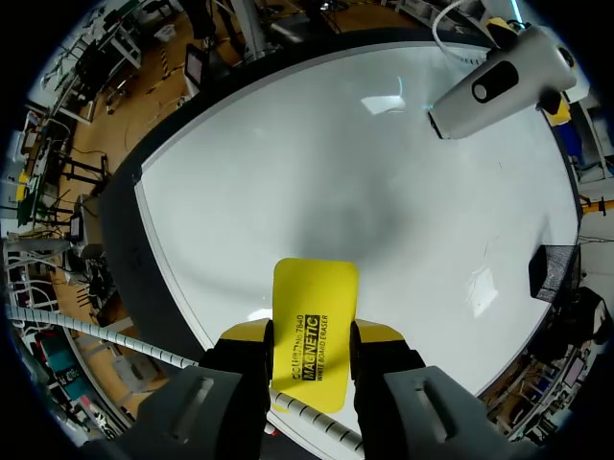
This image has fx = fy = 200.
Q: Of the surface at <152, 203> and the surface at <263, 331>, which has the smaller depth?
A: the surface at <263, 331>
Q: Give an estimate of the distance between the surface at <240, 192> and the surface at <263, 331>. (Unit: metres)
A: 0.141 metres
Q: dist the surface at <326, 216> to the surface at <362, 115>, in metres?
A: 0.117 metres
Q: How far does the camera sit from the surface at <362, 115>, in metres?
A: 0.184 metres
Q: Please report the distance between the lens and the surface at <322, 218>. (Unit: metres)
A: 0.183 metres
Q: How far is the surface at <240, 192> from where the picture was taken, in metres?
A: 0.186 metres
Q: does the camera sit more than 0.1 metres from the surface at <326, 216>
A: yes
